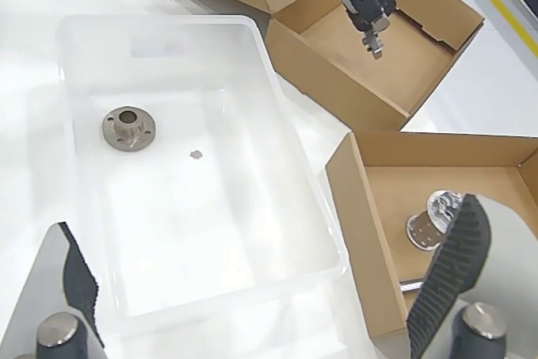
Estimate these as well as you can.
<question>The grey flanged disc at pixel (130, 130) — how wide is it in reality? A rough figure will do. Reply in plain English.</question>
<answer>I'd estimate 5 cm.</answer>
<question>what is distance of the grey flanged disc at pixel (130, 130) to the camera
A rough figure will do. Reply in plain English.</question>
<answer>Estimated at 39 cm.</answer>
